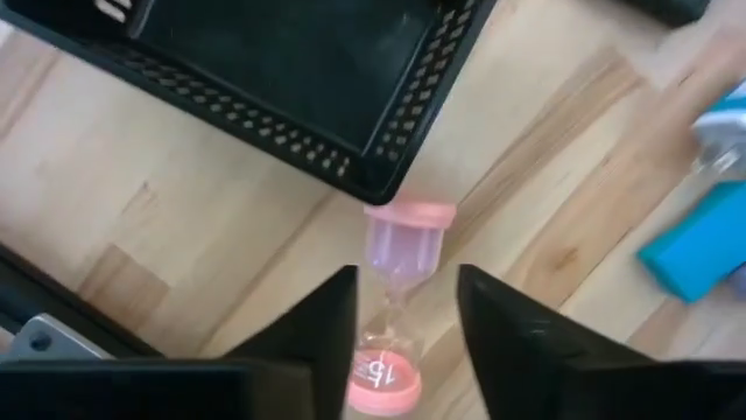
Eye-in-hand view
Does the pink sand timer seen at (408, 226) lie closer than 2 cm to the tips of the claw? no
